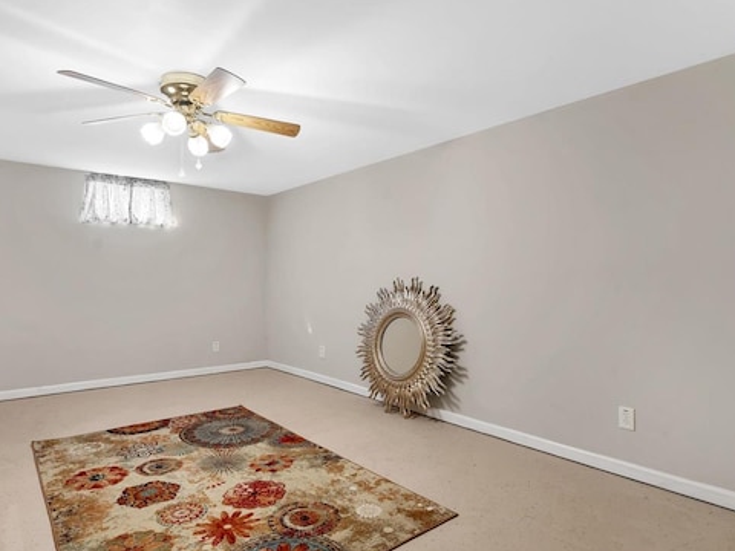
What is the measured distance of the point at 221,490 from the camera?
2.43 m

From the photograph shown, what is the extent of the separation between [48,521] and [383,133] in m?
3.17

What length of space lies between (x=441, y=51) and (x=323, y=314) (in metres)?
3.26

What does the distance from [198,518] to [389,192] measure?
10.1ft

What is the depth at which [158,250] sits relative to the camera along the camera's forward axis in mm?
5148

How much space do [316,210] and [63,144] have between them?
2.46 meters

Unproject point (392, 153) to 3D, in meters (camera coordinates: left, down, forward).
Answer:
(-0.22, -1.11, 4.16)

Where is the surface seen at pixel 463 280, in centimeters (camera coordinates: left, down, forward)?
(-76, 4, 364)

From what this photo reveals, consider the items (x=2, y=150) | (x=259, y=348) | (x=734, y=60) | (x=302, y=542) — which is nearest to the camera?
(x=302, y=542)

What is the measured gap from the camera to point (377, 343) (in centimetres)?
418

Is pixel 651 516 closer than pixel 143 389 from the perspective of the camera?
Yes

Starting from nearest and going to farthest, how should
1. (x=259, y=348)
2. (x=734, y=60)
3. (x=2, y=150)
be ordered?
1. (x=734, y=60)
2. (x=2, y=150)
3. (x=259, y=348)

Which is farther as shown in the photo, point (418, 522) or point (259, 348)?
point (259, 348)

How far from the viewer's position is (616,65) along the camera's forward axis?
249cm

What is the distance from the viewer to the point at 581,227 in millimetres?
2960

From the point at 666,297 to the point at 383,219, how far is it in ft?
7.95

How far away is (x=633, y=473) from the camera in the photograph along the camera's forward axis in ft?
8.69

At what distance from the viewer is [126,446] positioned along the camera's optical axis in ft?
10.1

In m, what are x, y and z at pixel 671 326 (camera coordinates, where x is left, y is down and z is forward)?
(-1.67, 0.28, 2.56)

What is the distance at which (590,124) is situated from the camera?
9.58 ft

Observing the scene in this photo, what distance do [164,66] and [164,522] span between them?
2.30 meters

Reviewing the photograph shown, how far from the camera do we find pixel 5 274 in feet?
13.8
